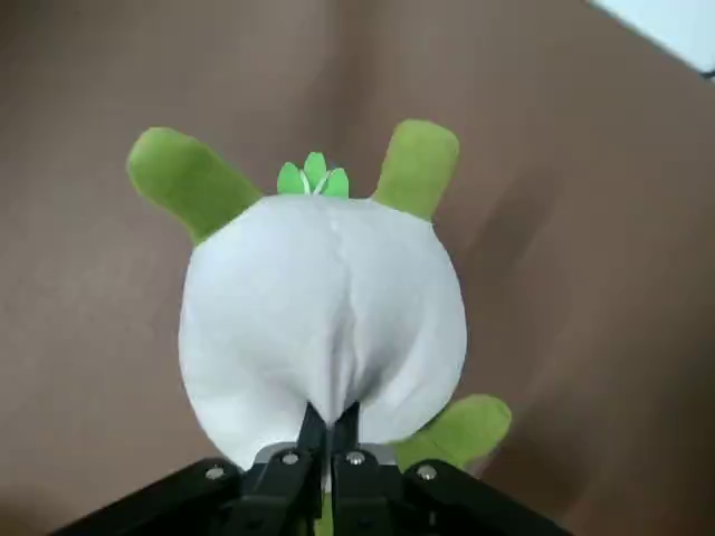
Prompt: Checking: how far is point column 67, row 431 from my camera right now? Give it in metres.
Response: I'd say 0.290 metres.

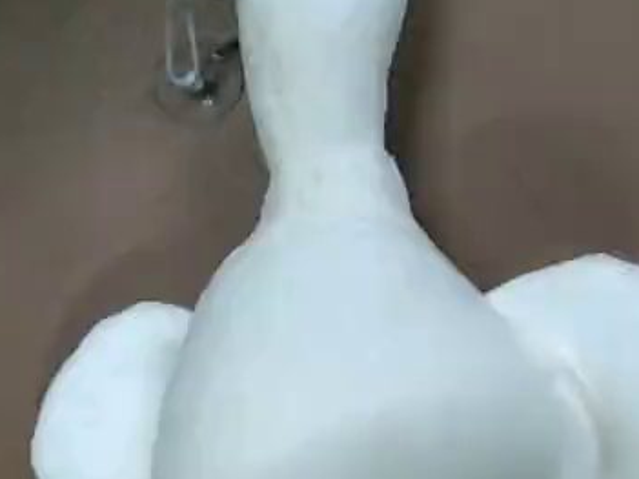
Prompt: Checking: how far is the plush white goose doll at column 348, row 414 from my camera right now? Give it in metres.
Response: I'd say 0.134 metres.

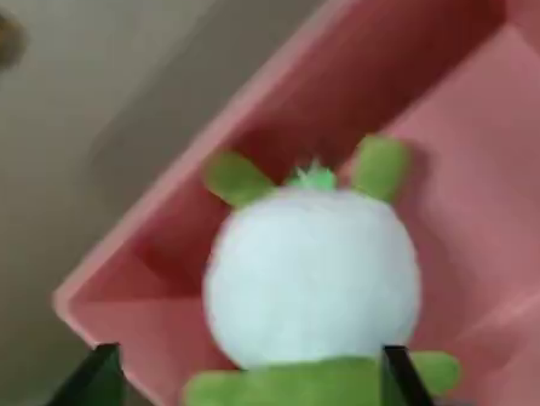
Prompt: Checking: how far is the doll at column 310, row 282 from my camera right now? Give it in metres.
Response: I'd say 0.239 metres.

